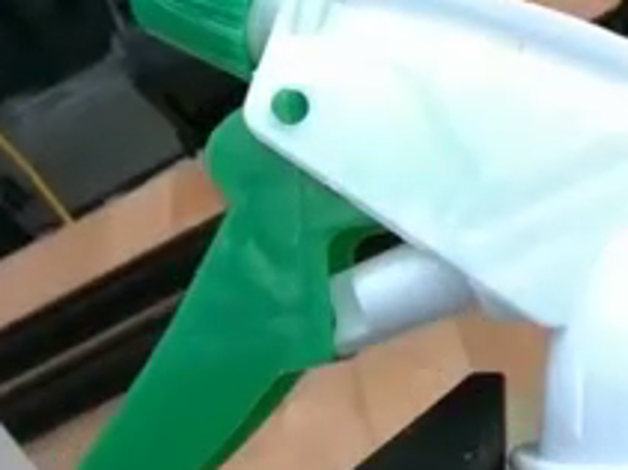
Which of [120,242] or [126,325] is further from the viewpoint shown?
[120,242]

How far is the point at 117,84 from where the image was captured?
118.54 inches

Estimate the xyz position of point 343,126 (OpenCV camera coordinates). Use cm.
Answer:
(0.4, -1.1, 10.4)

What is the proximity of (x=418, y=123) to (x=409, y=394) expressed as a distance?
29.5 centimetres

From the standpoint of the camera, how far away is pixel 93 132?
2828mm

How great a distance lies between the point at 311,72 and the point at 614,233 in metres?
0.036

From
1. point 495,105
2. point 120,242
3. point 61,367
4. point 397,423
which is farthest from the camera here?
point 120,242

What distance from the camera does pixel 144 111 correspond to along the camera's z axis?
2775mm

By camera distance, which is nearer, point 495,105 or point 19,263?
point 495,105

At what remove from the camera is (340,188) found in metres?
0.104

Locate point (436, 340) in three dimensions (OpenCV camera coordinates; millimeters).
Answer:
(51, 44, 399)

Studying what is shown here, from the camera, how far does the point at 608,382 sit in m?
0.088

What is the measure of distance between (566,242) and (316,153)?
28mm

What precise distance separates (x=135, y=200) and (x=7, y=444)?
0.254 m

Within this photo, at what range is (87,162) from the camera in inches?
106.25

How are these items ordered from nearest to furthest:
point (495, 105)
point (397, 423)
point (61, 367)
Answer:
1. point (495, 105)
2. point (397, 423)
3. point (61, 367)

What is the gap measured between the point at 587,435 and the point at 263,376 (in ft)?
0.135

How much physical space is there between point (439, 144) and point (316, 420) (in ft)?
1.031

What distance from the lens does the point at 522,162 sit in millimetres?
97

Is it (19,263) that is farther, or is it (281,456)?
(19,263)

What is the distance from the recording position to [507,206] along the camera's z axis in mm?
97

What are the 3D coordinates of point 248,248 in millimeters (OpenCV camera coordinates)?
(-7, 2, 115)

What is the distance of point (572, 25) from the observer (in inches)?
3.83
